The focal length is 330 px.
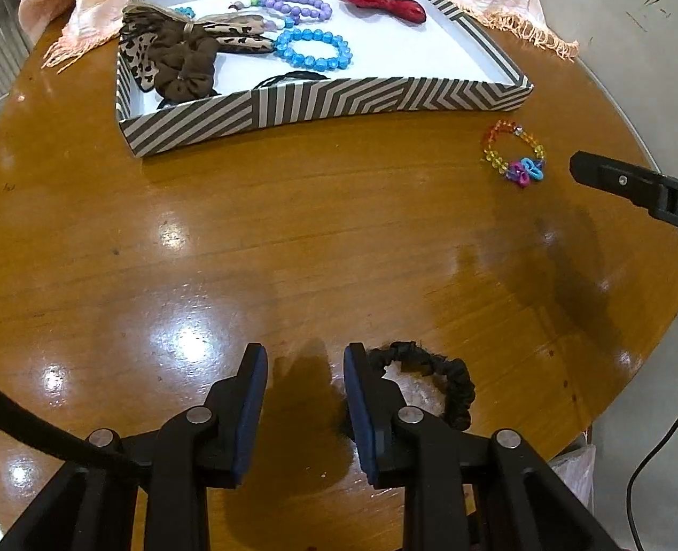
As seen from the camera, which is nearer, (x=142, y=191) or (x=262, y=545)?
(x=262, y=545)

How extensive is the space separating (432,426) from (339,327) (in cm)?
9.4

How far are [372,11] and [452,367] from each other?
1.144 ft

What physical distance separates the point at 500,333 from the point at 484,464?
0.130m

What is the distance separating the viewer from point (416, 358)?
0.153 metres

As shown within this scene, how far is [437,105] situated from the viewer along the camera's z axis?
8.67 inches

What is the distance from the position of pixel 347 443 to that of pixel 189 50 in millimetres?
263

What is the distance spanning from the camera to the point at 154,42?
6.57 inches

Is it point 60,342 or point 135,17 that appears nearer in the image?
point 60,342

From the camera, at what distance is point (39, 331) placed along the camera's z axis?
0.421 ft

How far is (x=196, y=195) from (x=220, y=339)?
8.3cm

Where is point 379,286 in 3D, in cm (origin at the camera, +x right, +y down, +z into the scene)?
(2.2, 0.6, 17.5)

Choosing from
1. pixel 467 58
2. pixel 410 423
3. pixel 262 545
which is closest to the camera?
pixel 410 423

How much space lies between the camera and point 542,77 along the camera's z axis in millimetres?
308

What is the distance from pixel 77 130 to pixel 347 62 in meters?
0.218

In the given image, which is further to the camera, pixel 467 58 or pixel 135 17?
pixel 467 58

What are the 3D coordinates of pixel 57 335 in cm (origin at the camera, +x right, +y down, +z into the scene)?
(-15.6, 3.5, 13.1)

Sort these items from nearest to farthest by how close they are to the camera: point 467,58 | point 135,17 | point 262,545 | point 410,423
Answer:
point 410,423 < point 262,545 < point 135,17 < point 467,58

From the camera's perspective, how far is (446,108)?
22.8 centimetres

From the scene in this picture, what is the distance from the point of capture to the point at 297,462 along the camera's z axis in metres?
0.141

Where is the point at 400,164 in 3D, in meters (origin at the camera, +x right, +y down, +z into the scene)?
(0.041, -0.072, 0.204)

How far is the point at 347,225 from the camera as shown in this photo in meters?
0.183

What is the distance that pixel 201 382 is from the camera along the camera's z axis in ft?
0.471
